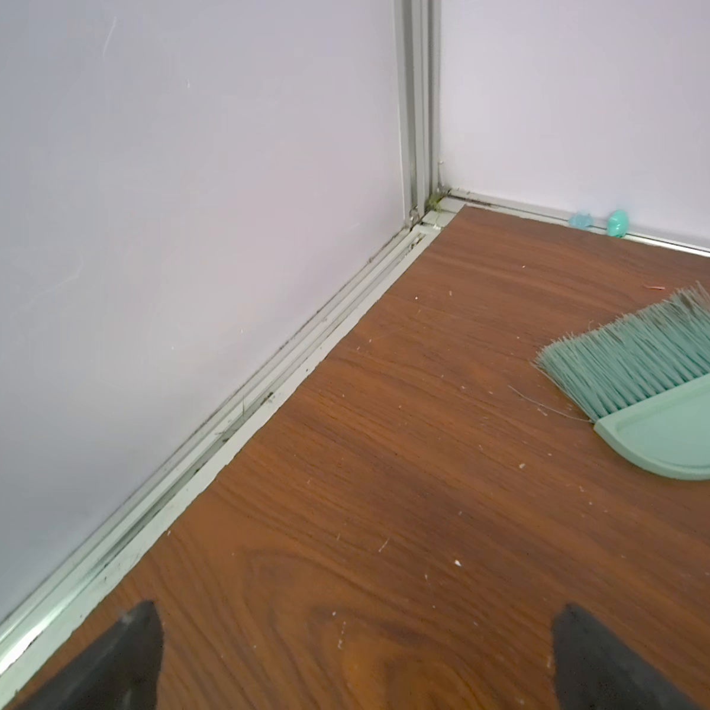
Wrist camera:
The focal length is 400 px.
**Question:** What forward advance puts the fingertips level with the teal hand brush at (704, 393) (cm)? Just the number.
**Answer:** 15.5

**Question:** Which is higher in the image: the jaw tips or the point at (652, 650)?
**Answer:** The jaw tips.

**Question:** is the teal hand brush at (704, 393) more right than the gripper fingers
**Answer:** Yep.

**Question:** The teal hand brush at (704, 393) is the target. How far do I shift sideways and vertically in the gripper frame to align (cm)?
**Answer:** right: 22.0 and down: 3.2

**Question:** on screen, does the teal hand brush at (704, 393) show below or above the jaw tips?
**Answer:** Above.

